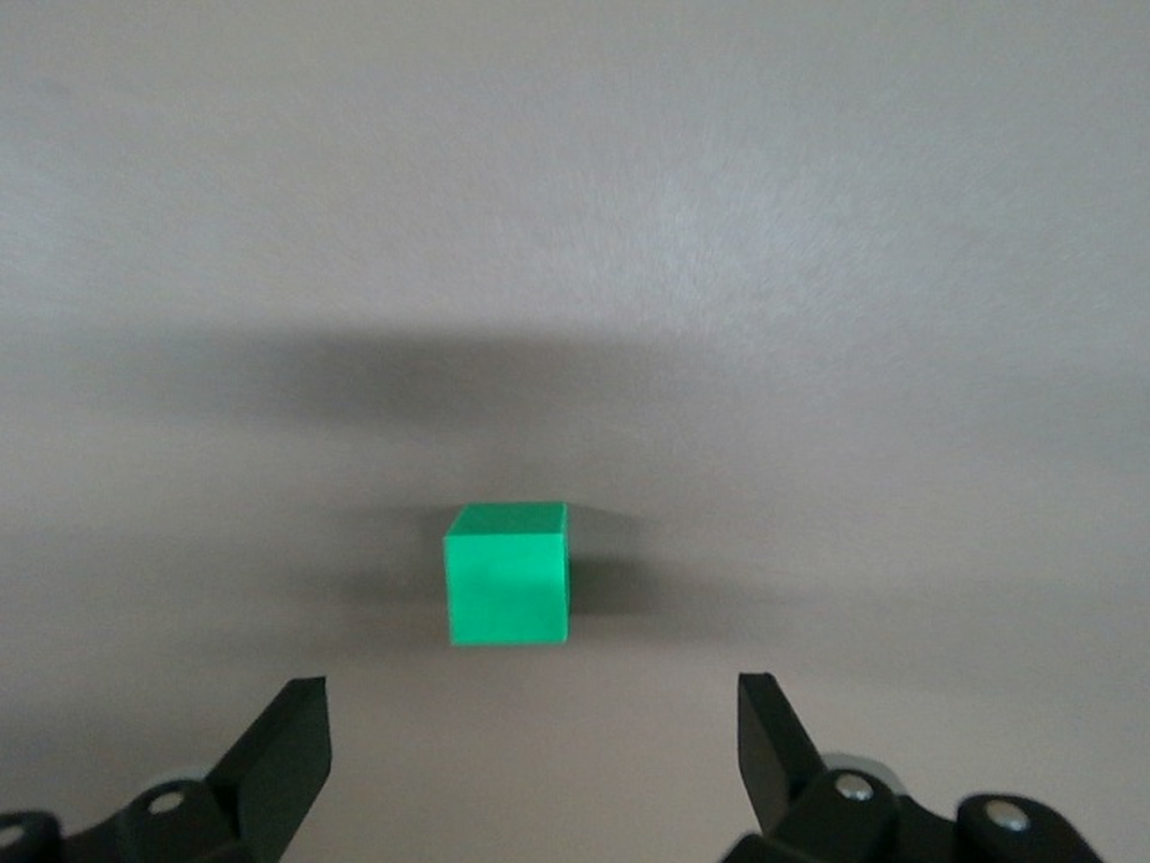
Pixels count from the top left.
What would you say the width of the small bright green matte cube is? Reply in plain English.
Answer: In reality, the small bright green matte cube is 3.5cm wide.
